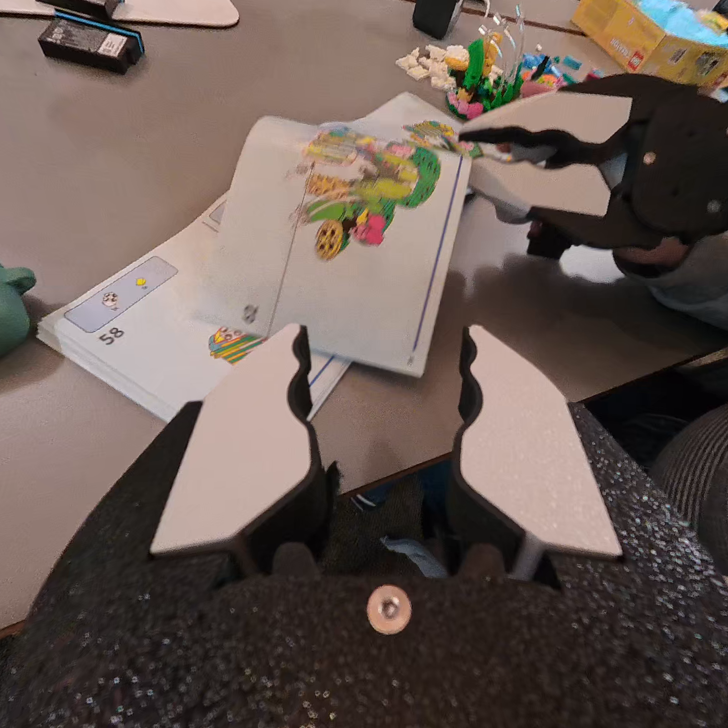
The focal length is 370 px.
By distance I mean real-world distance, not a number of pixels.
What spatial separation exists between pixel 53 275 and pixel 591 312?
345 mm

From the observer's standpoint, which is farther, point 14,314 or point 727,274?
point 727,274

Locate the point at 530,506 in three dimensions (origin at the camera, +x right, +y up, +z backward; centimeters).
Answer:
(3.1, -2.6, -6.6)

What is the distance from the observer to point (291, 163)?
0.203 m

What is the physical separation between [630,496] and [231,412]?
3.37 inches

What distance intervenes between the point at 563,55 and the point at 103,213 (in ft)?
2.279

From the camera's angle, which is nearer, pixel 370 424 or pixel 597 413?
pixel 370 424

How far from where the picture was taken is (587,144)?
0.195 m

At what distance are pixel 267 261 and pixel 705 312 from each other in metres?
0.326

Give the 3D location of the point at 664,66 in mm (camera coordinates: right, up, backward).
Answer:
(505, 500, -572)

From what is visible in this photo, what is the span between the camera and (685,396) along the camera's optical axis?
35.5 centimetres

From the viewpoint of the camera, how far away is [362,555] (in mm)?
721

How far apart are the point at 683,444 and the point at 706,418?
0.035 m

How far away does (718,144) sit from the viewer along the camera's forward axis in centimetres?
17.9

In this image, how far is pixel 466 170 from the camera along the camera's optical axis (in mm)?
200

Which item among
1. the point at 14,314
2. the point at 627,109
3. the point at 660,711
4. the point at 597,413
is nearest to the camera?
the point at 660,711

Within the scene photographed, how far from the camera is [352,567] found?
73.8 cm

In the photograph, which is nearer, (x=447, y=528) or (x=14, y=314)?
(x=14, y=314)

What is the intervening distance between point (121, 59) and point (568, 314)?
38.1cm

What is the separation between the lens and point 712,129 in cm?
18.0

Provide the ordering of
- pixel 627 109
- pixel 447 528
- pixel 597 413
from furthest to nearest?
pixel 597 413
pixel 447 528
pixel 627 109

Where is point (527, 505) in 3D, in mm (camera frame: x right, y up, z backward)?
(30, -26, -66)

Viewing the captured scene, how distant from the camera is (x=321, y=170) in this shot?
0.662ft
